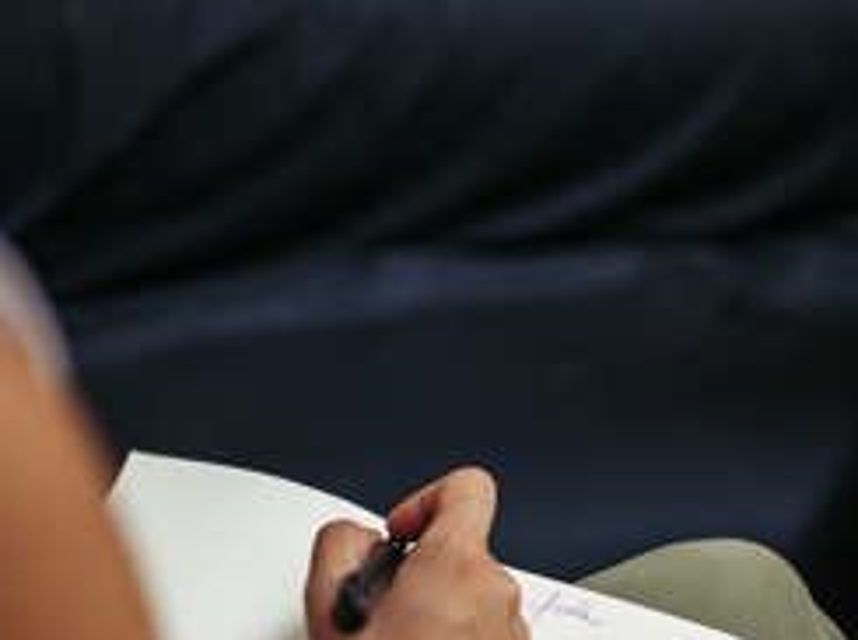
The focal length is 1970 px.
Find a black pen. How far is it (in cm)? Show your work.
Position in the image: (365, 585)
Opposite edges: (337, 627), (397, 543)
Apparent size = √((397 - 337)² + (627 - 543)²) = 103 px
Real size ≈ 4.3 cm
Depth = focal length · real size / apparent size = 1970 · 4.3 / 103 = 82.2 cm
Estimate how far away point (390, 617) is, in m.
0.817
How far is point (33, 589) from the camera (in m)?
0.585
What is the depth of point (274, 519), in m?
0.909
